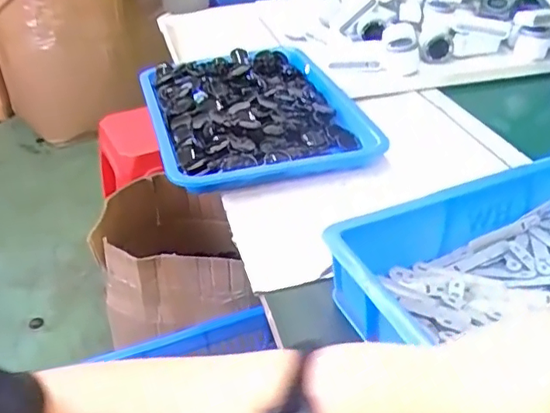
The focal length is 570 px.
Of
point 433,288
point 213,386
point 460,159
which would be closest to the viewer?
point 213,386

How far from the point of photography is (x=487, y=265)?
0.614m

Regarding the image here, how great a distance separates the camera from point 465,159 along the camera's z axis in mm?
1167

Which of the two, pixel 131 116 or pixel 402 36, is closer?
pixel 402 36

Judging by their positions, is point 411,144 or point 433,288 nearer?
point 433,288

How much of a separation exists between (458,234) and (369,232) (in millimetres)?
119

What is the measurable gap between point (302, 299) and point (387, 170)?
59.7cm

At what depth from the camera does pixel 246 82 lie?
1.057 m

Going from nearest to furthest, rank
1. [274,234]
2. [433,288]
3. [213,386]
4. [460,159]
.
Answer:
[213,386] → [433,288] → [274,234] → [460,159]

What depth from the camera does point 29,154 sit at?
7.356ft

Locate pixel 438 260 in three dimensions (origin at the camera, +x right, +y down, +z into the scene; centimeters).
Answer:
(18.1, 6.0, 62.8)

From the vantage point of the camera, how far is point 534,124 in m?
1.193

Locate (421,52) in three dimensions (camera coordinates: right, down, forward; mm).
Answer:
(267, -281, 1037)

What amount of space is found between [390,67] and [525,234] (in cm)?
49.4

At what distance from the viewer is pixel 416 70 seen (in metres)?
1.058

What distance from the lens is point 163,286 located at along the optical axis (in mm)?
1174

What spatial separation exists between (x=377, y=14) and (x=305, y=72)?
22.9 cm

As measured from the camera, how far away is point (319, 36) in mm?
1152

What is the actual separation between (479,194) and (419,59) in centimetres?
50.5

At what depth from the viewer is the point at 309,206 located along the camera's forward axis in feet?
2.900

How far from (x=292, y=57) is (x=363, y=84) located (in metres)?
0.201

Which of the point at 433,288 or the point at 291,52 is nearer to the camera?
the point at 433,288

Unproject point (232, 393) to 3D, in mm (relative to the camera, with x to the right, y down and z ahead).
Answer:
(-26, 112, 341)
